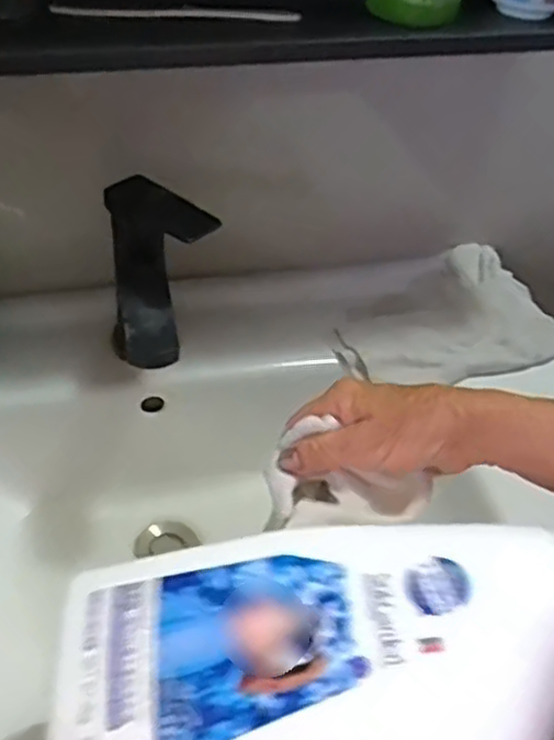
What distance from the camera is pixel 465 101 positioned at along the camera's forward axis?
0.985 meters

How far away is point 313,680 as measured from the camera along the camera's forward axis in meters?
0.331

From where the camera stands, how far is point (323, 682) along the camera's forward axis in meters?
0.330

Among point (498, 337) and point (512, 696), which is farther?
point (498, 337)

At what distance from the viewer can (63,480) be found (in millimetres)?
689

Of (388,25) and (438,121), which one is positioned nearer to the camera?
(388,25)

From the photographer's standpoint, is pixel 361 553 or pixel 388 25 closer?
pixel 361 553

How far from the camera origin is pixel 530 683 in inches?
12.64

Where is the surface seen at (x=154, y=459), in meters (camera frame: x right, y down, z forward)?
(-0.116, 0.084, 0.710)

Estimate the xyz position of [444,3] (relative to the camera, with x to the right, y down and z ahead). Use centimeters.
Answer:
(11.8, -25.9, 53.4)

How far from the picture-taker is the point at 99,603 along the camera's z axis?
0.381m

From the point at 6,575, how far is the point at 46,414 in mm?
145

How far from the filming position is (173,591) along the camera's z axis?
373 millimetres

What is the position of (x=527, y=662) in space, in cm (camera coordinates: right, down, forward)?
(10.3, 12.1, 32.2)

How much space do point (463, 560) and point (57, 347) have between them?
46.1 centimetres

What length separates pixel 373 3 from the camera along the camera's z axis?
56.6 centimetres

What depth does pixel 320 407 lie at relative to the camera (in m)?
0.449

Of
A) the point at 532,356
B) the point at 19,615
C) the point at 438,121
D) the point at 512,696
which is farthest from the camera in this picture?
the point at 438,121

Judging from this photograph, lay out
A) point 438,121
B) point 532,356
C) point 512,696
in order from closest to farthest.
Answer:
point 512,696, point 532,356, point 438,121

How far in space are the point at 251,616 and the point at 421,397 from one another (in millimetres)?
152

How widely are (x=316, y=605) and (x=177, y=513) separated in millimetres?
390

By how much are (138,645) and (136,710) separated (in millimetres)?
29
